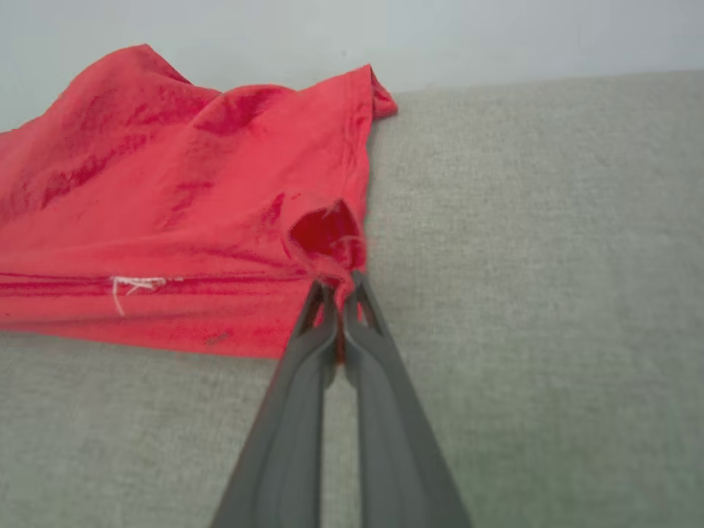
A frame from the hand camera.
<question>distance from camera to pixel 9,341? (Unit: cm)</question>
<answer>16.9 cm</answer>
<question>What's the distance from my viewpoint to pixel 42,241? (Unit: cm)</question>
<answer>17.4 cm</answer>
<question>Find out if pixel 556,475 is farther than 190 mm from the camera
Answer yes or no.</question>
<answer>no</answer>
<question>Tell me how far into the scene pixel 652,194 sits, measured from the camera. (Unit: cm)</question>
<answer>16.8 cm</answer>
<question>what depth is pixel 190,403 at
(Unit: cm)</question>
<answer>13.7 cm</answer>
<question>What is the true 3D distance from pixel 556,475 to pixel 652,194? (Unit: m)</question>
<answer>0.137 m</answer>
